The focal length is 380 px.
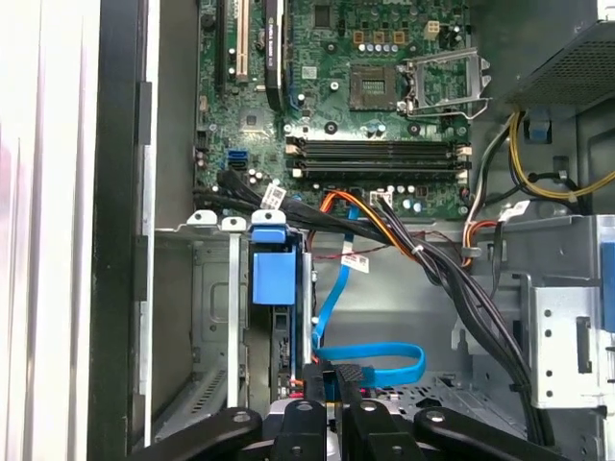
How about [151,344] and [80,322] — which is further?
[80,322]

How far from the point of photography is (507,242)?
27.8cm

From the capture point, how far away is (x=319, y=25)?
1.139 feet

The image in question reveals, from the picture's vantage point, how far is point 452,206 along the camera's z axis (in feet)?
1.120

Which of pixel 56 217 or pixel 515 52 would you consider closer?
pixel 515 52

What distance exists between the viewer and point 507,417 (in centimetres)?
27.2

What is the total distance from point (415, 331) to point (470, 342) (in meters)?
0.064

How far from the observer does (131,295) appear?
0.179 m

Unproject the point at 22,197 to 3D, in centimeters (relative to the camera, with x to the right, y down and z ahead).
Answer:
(-26.7, -3.7, 35.4)

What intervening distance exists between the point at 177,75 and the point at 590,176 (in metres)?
0.362

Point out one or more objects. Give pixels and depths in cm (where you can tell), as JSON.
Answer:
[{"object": "blue data cable", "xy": [394, 377]}, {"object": "disk", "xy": [286, 331], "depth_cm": 19.9}]

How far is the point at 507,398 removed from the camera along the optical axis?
11.12 inches

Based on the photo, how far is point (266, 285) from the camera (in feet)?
0.637

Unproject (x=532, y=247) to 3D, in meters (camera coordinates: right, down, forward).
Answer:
(0.149, 0.007, 0.248)

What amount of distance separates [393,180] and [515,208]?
0.336 feet

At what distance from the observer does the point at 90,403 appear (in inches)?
6.85

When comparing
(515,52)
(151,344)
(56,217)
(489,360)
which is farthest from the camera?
(56,217)

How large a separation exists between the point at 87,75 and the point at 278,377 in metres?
0.341
